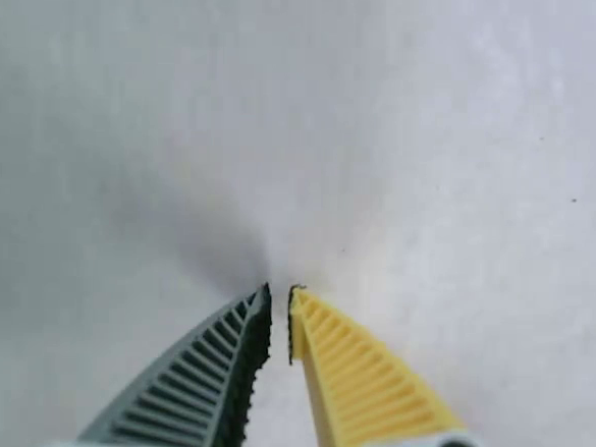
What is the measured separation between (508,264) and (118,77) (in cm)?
12.0

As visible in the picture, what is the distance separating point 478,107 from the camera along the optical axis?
0.118 meters

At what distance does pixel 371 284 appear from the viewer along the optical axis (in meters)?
0.134

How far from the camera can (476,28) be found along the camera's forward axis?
0.116 meters

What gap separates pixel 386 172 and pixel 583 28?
58 millimetres

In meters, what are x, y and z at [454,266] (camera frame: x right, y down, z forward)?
(0.045, 0.012, 0.131)

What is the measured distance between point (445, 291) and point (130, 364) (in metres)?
0.100

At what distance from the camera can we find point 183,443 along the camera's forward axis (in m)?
0.079

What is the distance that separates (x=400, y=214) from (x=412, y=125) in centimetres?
2.4

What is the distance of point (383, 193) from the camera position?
0.127 meters

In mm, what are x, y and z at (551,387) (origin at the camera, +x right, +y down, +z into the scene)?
(77, 50, 139)

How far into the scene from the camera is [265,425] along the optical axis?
144 millimetres

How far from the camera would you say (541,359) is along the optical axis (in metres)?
0.137

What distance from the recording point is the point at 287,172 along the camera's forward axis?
0.128 metres

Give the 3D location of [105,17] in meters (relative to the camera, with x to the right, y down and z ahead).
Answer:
(-0.051, -0.055, 0.125)

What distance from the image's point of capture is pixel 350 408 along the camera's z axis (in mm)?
88

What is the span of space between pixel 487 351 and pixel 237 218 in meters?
0.084

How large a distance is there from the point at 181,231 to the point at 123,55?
0.051 metres
